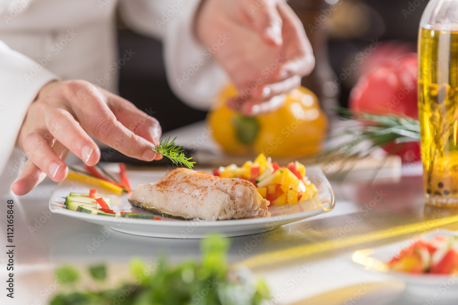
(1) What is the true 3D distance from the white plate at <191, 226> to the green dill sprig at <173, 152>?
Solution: 10.0 cm
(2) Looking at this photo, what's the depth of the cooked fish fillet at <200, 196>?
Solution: 57.9 cm
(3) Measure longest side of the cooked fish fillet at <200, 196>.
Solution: 11.2 cm
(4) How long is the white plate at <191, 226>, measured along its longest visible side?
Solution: 22.1 cm
